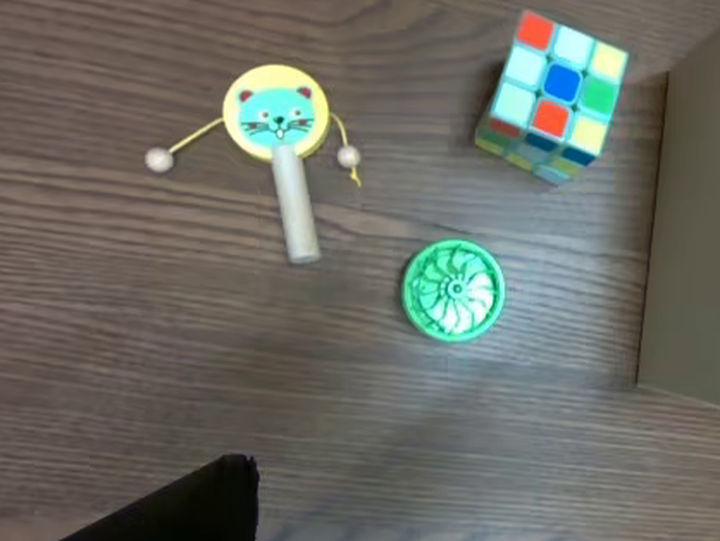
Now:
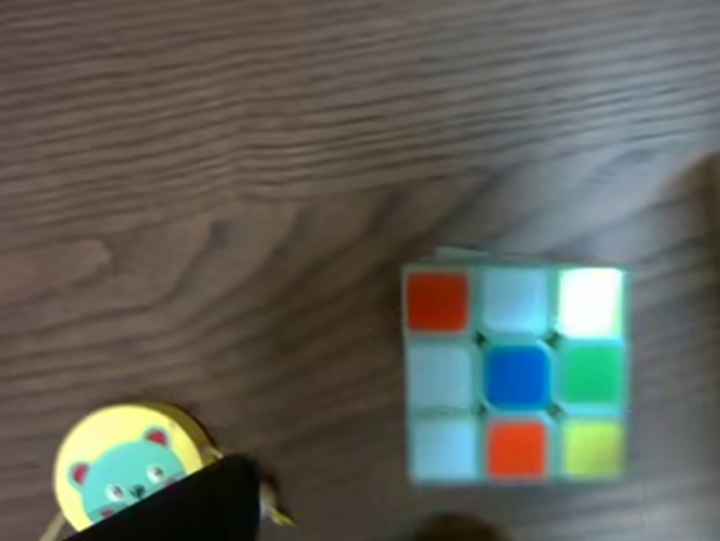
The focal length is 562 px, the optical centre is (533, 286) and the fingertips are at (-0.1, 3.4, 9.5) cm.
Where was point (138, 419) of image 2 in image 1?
[298, 77]
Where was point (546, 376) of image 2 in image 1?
[576, 89]
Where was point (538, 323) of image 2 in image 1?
[581, 62]
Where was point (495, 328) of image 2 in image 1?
[559, 55]
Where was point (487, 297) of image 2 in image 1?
[559, 40]
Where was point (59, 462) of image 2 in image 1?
[233, 85]
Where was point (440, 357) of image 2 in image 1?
[528, 58]
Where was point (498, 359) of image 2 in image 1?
[555, 70]
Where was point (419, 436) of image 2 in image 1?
[504, 89]
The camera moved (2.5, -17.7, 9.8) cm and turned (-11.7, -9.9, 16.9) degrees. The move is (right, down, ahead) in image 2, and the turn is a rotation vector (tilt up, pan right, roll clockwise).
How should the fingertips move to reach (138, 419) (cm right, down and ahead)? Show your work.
Match in image 1: (298, 77)
Lens distortion: small
Without the rotation = (298, 77) rotated by (11.7, 9.9, -16.9) degrees = (322, 23)
Parallax in y = 23 - 419 = -396 px
Pixels from centre = 23 - 286 = -263 px
Depth = (focal length · move down - pixels from centre · move ahead) / parallax = (562 · (-17.7) - (-263) · 9.8) / (-396) = (-9947.4 - (-2577.4)) / (-396) = -7370 / (-396) = 18.6 cm
Right of the camera ≈ -13.3 cm
Down from the camera ≈ 4.5 cm
From the fingertips = (right, down, depth) - fingertips = (-13.3, 4.5, 18.6) - (-0.1, 3.4, 9.5) = (-13.2, 1.1, 9.1) cm
Is that point where the fingertips would close? no
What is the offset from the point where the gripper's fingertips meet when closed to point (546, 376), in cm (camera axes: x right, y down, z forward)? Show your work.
Match in image 1: (576, 89)
Lens distortion: small
Without the rotation = (576, 89) rotated by (11.7, 9.9, -16.9) degrees = (599, -76)
Parallax in y = -76 - 376 = -452 px
Pixels from centre = -76 - 286 = -362 px
Depth = (focal length · move down - pixels from centre · move ahead) / parallax = (562 · (-17.7) - (-362) · 9.8) / (-452) = (-9947.4 - (-3547.6)) / (-452) = -6399.8 / (-452) = 14.2 cm
Right of the camera = (x - centre x) · depth / focal length = (546 - 533) · 14.2 / 562 = 0.3 cm
Down from the camera = (y - centre y) · depth / focal length = (376 - 286) · 14.2 / 562 = 2.3 cm
From the fingertips = (right, down, depth) - fingertips = (0.3, 2.3, 14.2) - (-0.1, 3.4, 9.5) = (0.4, -1.1, 4.7) cm
Is that point where the fingertips would close? no
